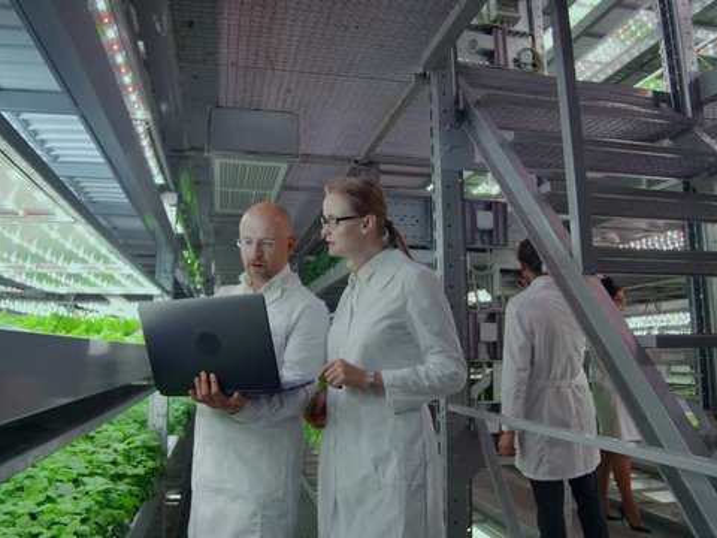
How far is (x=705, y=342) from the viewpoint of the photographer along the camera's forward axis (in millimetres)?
1620

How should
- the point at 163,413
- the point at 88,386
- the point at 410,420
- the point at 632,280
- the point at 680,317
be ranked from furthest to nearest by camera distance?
the point at 680,317
the point at 632,280
the point at 163,413
the point at 410,420
the point at 88,386

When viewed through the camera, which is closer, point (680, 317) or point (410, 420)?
point (410, 420)

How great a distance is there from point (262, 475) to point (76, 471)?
37.4 inches

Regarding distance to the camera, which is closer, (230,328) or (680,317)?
(230,328)

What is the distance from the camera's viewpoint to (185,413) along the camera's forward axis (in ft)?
15.7

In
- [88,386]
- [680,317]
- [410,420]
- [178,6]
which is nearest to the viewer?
[88,386]

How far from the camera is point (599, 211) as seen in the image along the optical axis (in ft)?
6.82

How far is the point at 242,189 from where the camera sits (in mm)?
4371

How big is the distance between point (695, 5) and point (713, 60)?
49 centimetres

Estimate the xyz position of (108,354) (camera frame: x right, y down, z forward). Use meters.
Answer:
(-0.72, 0.25, 1.51)

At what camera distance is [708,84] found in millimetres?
2631

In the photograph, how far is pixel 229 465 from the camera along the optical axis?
1645 mm

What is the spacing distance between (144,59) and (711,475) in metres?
3.01

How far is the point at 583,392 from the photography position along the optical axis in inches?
109

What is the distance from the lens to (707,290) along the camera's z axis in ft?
8.96

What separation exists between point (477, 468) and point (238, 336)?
154cm

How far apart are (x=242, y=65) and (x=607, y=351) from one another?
240cm

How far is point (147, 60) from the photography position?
2884 mm

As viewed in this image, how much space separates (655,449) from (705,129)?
7.19ft

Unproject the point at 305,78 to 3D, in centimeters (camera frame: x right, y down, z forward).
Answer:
(-31, -112, 314)

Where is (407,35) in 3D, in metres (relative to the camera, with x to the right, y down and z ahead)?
(0.24, -1.18, 2.74)

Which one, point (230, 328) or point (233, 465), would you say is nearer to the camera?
point (230, 328)
